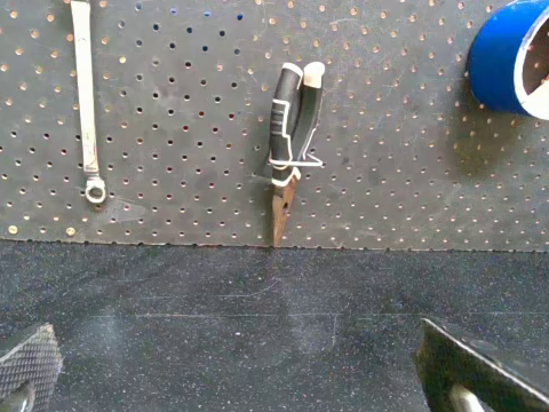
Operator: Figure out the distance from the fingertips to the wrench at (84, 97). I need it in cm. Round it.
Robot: 26 cm
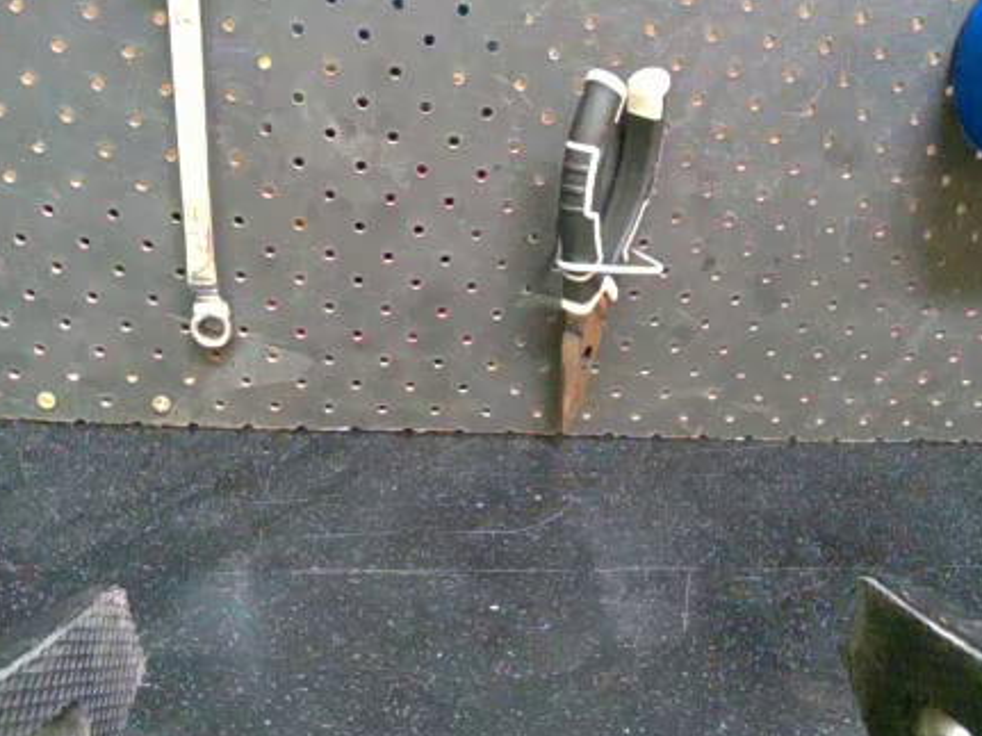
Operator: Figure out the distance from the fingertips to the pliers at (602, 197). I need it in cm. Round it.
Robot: 26 cm
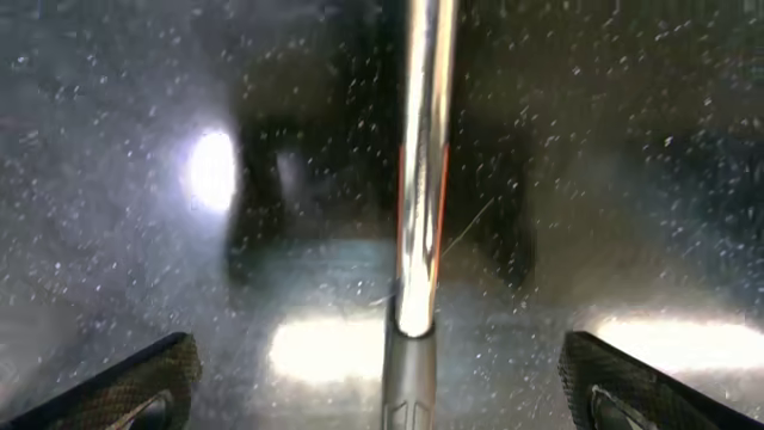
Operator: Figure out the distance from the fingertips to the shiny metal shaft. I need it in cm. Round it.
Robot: 4 cm
